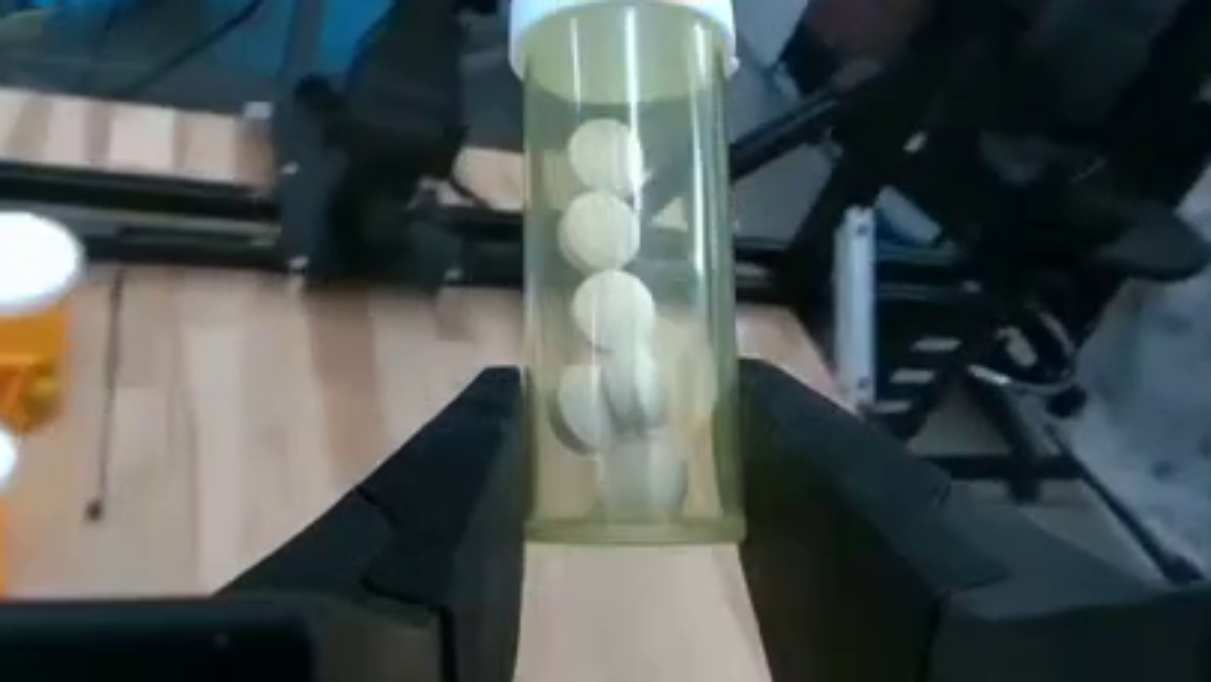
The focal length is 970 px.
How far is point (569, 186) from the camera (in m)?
0.104
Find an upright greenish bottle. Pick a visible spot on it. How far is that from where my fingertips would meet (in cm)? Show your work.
Where the fingertips would meet: pixel (620, 413), depth ≈ 11.0 cm
Upright greenish bottle: pixel (617, 249), depth ≈ 10.0 cm
Forward = object depth − fingertip depth = 10.0 − 11.0 = -1.0 cm
Right of the fingertips ≈ -0.1 cm
Down from the fingertips ≈ -1.8 cm
Total distance = √(forward² + right² + down²) = √((-1.0)² + (-0.1)² + (-1.8)²) = 2.1 cm
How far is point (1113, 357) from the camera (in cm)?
230.4
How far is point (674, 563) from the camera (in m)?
0.567
